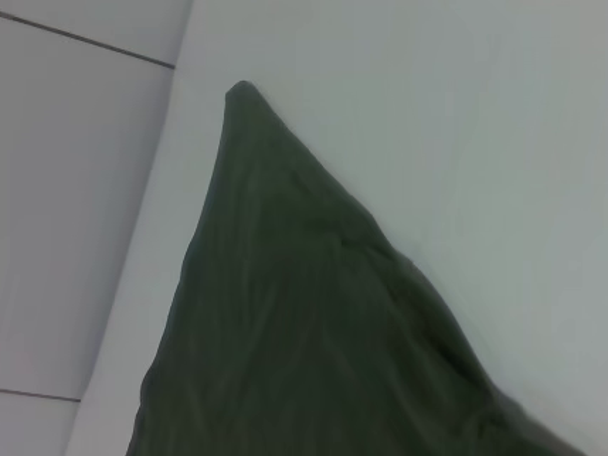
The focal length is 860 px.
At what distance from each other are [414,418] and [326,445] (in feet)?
0.252

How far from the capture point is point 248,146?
0.581 m

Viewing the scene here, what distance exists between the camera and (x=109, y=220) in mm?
936

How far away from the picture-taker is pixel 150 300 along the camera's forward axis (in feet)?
2.553

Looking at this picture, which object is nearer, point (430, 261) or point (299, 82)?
point (430, 261)

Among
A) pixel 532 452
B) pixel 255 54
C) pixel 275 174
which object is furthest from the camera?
pixel 255 54

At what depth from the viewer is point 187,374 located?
611mm

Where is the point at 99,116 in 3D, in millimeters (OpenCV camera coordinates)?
(-208, -114, 896)

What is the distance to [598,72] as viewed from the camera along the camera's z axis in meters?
0.259

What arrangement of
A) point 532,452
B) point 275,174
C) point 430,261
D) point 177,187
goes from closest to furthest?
point 532,452
point 430,261
point 275,174
point 177,187

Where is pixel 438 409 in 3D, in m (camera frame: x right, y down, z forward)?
(0.046, 0.063, 0.293)

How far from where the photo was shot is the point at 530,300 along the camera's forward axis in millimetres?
265

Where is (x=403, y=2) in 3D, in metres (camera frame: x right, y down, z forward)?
(0.047, -0.106, 0.403)

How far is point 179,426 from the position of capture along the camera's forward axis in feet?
1.978

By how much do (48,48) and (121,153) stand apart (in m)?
0.124

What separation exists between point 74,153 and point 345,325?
59.4cm

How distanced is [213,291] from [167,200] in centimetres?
23.1

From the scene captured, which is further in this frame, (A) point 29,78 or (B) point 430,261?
(A) point 29,78

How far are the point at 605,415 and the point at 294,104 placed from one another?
33.4cm

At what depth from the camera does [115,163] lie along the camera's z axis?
91.6 cm

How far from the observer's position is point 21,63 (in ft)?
2.823

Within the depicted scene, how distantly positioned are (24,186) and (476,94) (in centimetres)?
67.7

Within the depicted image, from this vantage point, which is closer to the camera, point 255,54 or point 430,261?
point 430,261
